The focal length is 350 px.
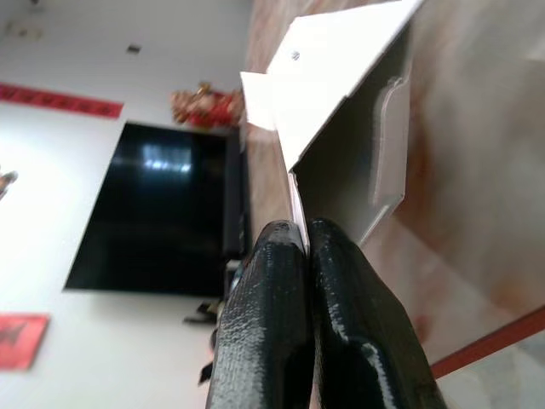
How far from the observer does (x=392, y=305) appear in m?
0.065

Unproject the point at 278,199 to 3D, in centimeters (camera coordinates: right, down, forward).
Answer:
(0.4, -0.4, 34.2)

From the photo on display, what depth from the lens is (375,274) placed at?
0.230 feet

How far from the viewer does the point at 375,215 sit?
0.353ft

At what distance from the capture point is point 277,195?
357mm

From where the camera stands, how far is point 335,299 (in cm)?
6.3

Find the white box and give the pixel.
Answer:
[341,76]

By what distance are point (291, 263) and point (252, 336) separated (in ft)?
0.056

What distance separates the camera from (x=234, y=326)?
6.1 centimetres

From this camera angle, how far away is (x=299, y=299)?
0.208 ft

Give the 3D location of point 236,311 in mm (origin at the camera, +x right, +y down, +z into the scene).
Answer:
(-7, 19, 63)

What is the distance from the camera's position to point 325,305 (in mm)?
65
